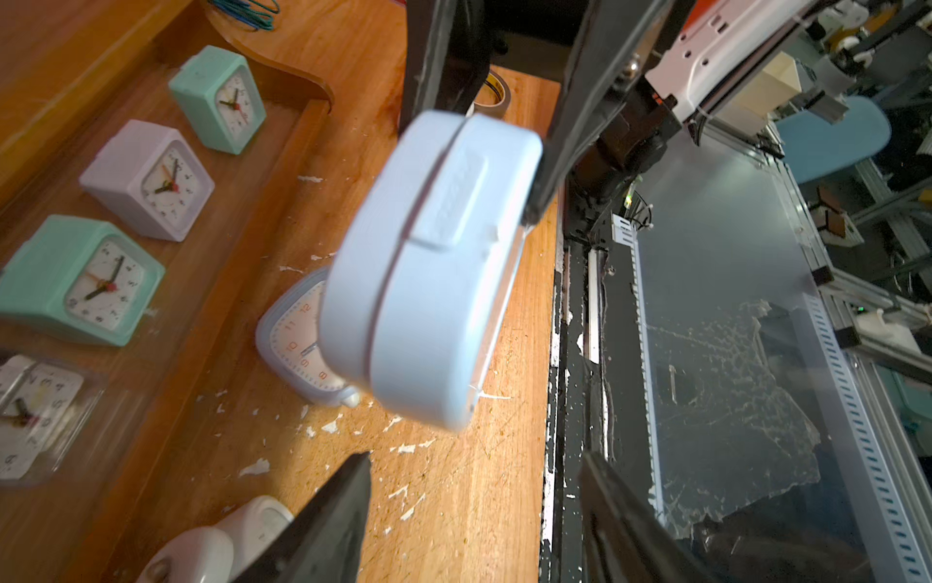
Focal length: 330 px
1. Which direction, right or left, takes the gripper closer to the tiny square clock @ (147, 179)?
left
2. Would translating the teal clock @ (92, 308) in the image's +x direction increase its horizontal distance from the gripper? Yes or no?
no
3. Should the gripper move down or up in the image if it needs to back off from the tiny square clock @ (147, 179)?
down
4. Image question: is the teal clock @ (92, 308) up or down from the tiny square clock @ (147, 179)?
down
